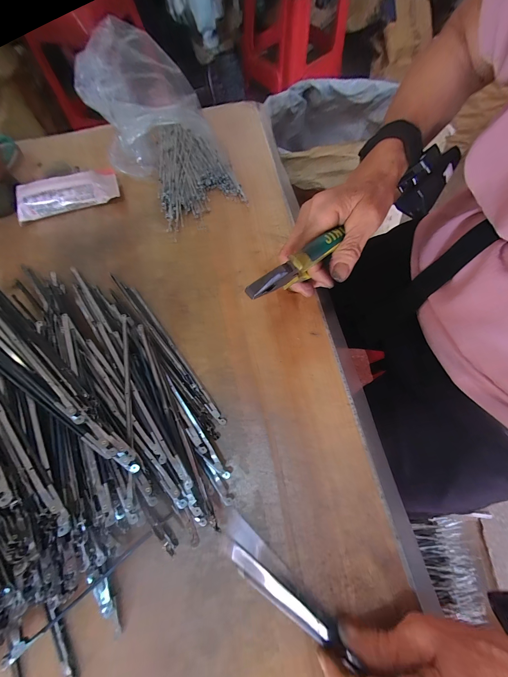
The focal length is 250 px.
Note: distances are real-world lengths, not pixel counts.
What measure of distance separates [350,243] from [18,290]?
367 mm

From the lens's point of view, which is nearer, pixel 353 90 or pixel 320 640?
pixel 320 640

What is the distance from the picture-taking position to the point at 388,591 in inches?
7.77

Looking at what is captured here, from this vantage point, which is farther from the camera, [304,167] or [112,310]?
[304,167]

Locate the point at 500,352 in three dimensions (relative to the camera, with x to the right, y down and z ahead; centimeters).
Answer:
(23.9, 1.4, 24.0)

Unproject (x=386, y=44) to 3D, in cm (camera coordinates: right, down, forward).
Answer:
(67.5, -149.1, 125.4)

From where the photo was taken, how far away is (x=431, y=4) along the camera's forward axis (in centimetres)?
123.0

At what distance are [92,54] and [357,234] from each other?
1.211ft

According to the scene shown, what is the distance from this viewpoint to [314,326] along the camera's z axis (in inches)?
10.71

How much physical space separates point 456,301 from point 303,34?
161.5 cm

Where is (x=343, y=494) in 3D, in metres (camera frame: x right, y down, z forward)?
(0.080, 0.140, 0.220)

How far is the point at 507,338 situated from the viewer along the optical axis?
0.234m

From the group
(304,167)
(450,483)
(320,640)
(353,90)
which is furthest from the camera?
(353,90)

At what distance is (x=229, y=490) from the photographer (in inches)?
8.88

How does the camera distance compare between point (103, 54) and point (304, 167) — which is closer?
point (103, 54)

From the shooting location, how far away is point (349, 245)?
0.704 ft

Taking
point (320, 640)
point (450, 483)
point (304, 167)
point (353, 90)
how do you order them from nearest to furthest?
point (320, 640), point (450, 483), point (304, 167), point (353, 90)

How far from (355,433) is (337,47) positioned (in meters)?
1.790

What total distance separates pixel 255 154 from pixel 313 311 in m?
0.309

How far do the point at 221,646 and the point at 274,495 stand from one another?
4.43 inches

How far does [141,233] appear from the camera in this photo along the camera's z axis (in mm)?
317

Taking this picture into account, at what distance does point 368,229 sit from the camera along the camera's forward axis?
0.697 ft

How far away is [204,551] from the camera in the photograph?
0.211 m
